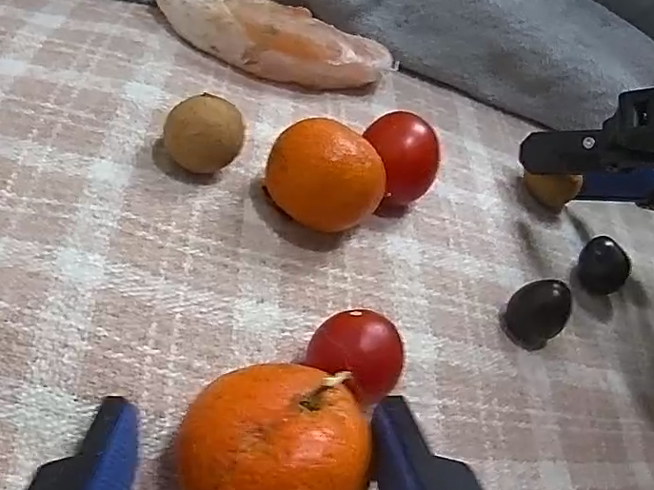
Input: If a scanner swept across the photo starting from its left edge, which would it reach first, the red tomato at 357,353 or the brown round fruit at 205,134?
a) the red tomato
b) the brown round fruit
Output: b
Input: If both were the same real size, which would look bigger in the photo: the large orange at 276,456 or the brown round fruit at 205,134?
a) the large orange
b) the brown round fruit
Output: a
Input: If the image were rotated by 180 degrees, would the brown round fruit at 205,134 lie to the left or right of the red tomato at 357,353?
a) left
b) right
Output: b
